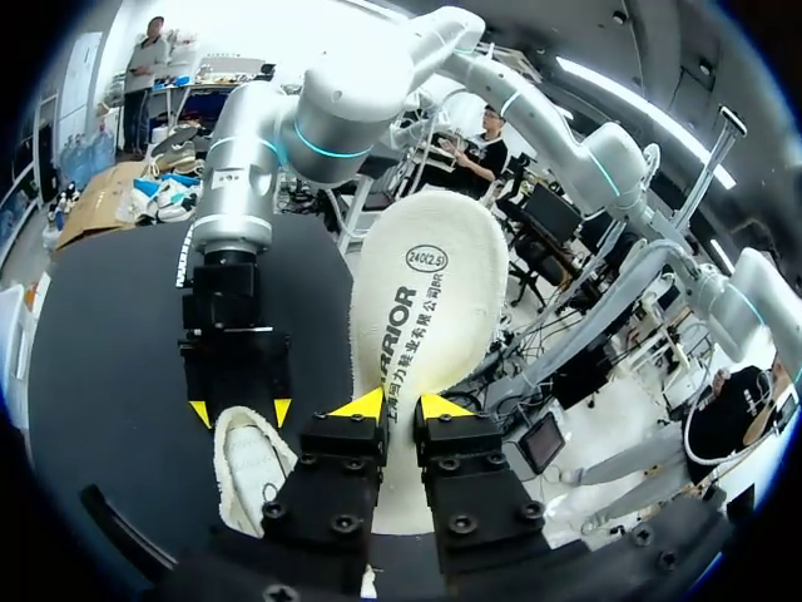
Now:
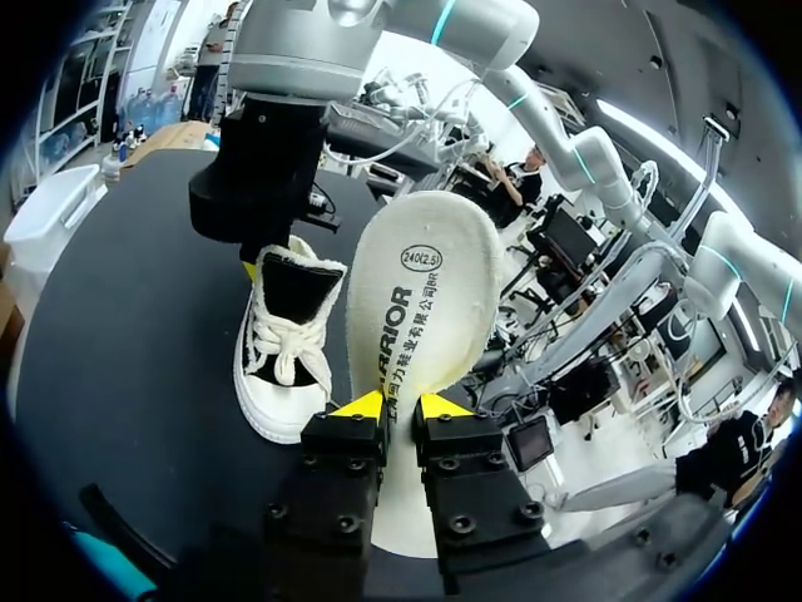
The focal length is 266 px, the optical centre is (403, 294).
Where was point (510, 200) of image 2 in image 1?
[478, 176]
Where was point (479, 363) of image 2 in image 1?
[480, 366]
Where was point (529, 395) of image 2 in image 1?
[533, 395]
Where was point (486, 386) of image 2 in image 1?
[488, 389]
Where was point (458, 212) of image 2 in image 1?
moved
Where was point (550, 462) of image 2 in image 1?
hidden
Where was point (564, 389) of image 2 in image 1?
[565, 375]
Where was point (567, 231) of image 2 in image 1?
[548, 208]
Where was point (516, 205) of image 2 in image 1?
[486, 180]
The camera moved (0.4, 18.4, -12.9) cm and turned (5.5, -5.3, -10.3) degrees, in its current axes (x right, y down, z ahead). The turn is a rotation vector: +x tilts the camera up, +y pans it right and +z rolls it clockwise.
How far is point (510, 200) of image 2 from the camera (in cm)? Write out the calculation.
In image 1: (478, 176)
Lens distortion: too large to triangulate
Estimated depth ≈ 225.7 cm
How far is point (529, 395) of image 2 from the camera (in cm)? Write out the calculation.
In image 1: (533, 395)
Lens distortion: too large to triangulate
Estimated depth ≈ 107.1 cm
